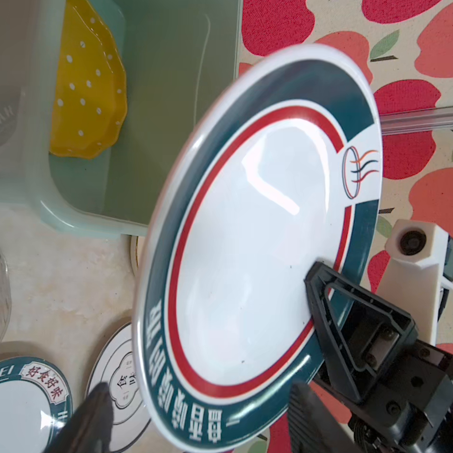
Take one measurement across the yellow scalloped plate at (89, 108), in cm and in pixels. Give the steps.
Real span: about 17.9 cm
Edges: (84, 158), (101, 18)
Apparent span = sqrt((101 - 84)^2 + (158 - 18)^2) = 141 px
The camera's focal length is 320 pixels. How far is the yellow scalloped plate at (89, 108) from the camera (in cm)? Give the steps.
Distance = focal length * real span / apparent span = 320 * 17.9 / 141 = 40.6 cm
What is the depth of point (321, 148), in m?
0.17
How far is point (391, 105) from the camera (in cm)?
72.5
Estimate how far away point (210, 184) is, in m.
0.12
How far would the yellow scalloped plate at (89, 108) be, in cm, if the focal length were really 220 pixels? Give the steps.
Distance = focal length * real span / apparent span = 220 * 17.9 / 141 = 27.9 cm
